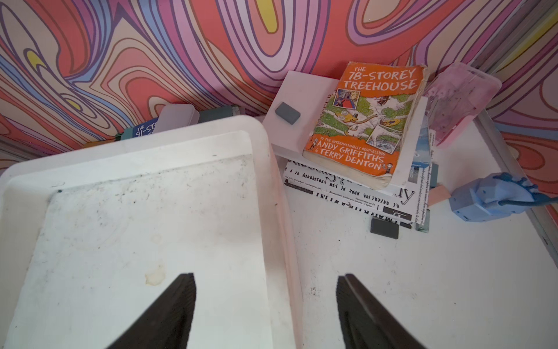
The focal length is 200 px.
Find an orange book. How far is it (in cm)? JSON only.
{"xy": [357, 138], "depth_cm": 30.5}
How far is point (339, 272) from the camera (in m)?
0.358
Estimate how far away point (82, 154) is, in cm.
18.5
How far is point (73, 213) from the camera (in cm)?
20.7
